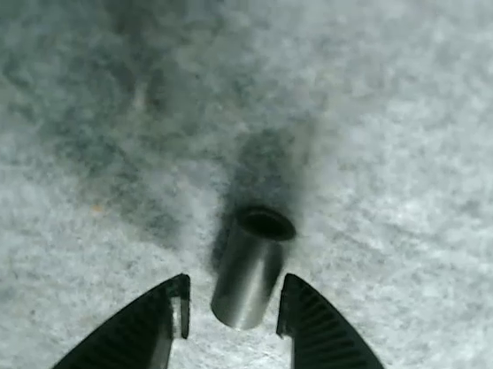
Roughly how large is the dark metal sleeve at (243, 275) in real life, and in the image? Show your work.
Actual span ≈ 3.6 cm
Edge pixels: (224, 324), (270, 209)
Span in the image = √((270 − 224)² + (324 − 209)²) = 124 px
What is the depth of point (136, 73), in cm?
10.2
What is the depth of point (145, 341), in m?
0.09
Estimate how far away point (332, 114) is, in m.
0.10
